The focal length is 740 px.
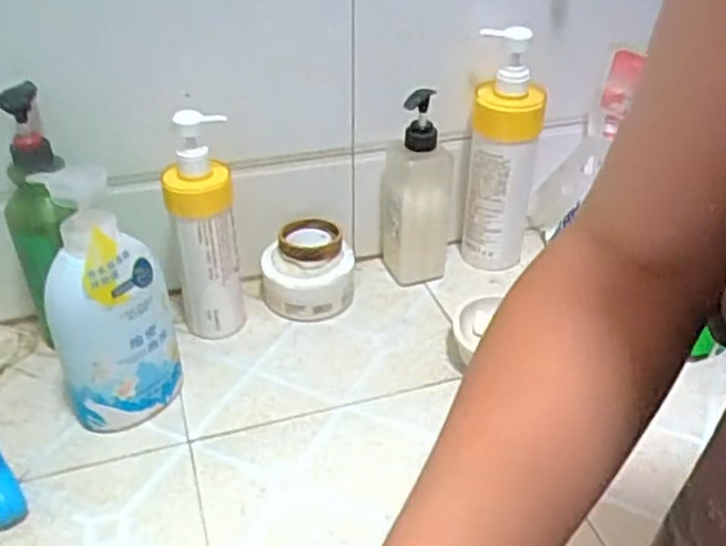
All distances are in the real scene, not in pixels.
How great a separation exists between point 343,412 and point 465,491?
45.6 cm

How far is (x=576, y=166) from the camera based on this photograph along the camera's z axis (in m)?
0.904

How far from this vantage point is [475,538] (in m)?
0.258

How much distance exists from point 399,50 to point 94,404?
0.736 meters

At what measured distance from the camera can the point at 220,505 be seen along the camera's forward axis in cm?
62.8

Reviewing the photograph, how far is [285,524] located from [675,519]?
15.37 inches

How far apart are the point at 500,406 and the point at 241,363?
20.11 inches

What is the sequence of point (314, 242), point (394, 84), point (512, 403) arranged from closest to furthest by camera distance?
point (512, 403) → point (314, 242) → point (394, 84)

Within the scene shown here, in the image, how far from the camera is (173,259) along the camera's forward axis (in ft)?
2.722

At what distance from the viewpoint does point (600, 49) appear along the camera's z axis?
101.7 centimetres

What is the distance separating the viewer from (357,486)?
0.656 m

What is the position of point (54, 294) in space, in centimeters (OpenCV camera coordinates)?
(-25.3, 1.7, 61.1)

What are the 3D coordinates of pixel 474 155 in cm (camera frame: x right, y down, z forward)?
(13.0, -13.8, 86.9)

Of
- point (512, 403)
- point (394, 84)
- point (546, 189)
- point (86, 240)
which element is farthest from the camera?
point (394, 84)

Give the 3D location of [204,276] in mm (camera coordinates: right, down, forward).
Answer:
(-163, 3, 760)

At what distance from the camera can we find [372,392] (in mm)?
738

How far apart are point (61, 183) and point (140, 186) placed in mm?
207

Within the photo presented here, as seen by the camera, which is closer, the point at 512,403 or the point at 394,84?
the point at 512,403

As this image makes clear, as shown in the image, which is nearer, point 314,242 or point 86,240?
point 86,240

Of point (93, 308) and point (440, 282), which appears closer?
point (93, 308)

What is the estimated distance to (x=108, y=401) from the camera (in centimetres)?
66.5

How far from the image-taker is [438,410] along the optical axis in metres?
0.724

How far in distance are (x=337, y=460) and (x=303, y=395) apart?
8.5 centimetres
